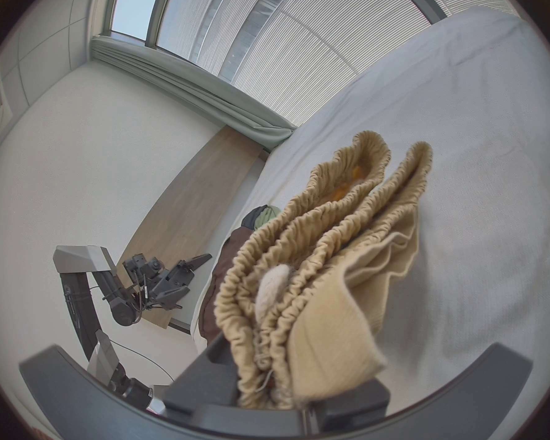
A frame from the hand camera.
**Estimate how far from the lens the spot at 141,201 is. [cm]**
In camera coordinates, the spot at 141,201 has a depth of 78.6 centimetres.

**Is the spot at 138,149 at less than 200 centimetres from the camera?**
yes

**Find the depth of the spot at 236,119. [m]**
In this image, the depth of the spot at 236,119 is roughly 1.106 metres.

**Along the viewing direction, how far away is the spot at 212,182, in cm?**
From where the picture was taken, the spot at 212,182 is about 103.6 centimetres away.

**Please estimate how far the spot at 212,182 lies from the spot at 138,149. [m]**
Straight-line distance, the spot at 212,182 to the spot at 138,149: 0.601 metres.

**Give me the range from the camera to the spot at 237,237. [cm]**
Relative to the camera, the spot at 237,237 sits at a depth of 56.3 centimetres.

